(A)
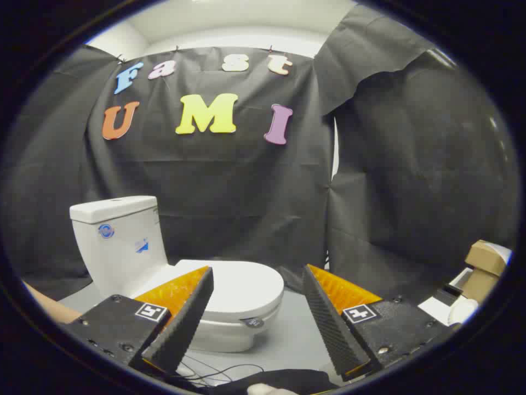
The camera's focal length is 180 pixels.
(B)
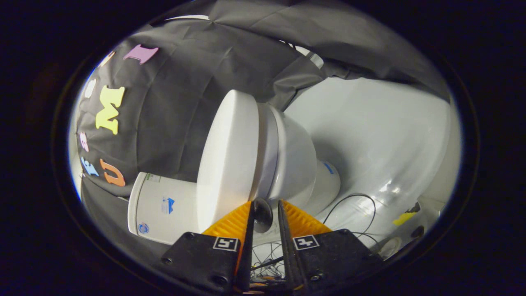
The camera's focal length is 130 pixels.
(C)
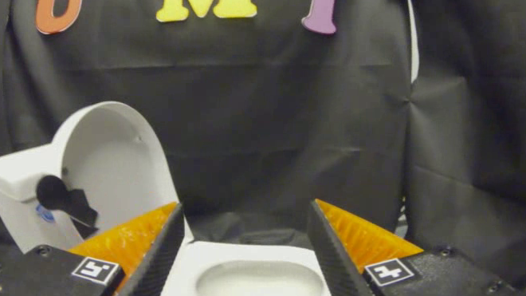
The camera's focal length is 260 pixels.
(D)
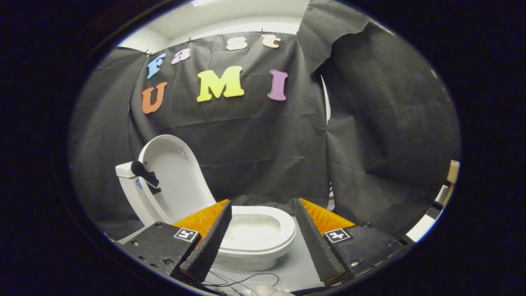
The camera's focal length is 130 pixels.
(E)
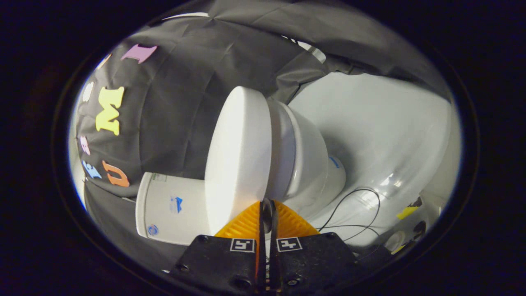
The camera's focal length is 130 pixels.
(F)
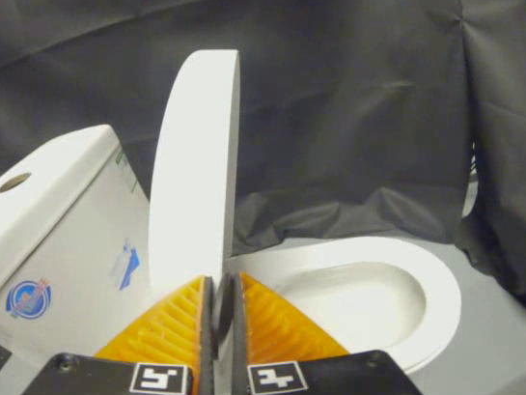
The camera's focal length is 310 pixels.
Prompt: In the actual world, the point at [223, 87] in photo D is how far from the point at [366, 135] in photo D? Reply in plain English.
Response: Roughly 41.7 inches in a straight line.

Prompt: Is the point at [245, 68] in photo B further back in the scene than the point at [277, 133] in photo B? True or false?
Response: True

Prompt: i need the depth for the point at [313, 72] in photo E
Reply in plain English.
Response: Approximately 28.3 inches.

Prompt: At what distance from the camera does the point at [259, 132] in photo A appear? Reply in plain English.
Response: It's 42.1 inches away.

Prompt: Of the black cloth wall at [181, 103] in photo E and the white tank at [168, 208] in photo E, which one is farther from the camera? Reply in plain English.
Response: The black cloth wall is more distant.

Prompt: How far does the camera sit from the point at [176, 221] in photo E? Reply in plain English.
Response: The point at [176, 221] in photo E sits about 12.4 inches away.

